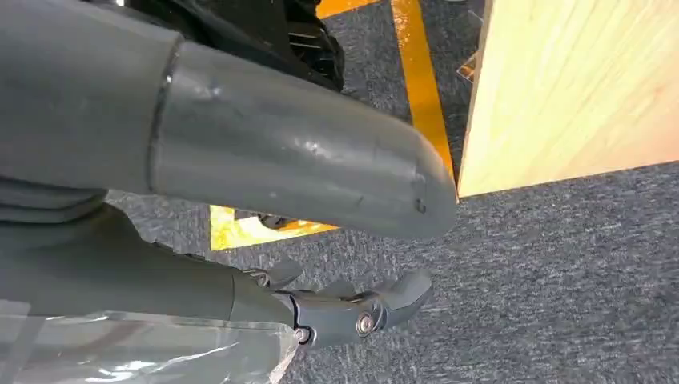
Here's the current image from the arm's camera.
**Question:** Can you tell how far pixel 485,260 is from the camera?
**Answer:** 62.2 cm.

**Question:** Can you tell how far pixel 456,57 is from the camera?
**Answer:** 75.0 cm.

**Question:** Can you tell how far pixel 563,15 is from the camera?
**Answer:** 23.8 cm.

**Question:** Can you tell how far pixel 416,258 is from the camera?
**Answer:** 65.5 cm.

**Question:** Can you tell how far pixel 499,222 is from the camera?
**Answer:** 63.3 cm.

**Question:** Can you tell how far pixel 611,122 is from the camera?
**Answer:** 40.9 cm.

